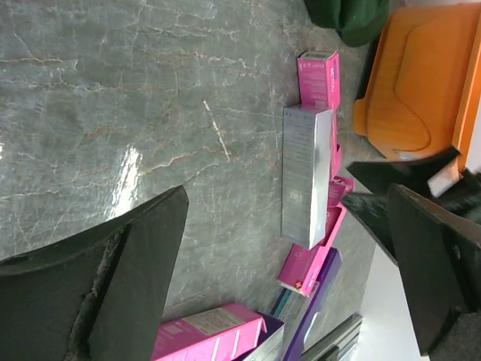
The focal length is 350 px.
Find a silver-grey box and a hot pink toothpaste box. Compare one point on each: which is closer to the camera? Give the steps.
Silver-grey box: pixel (307, 125), depth ≈ 37.7 cm
Hot pink toothpaste box: pixel (223, 333), depth ≈ 30.3 cm
Depths: 30.3 < 37.7
Answer: hot pink toothpaste box
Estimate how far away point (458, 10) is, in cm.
52.2
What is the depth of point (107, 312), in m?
0.085
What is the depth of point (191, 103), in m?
0.271
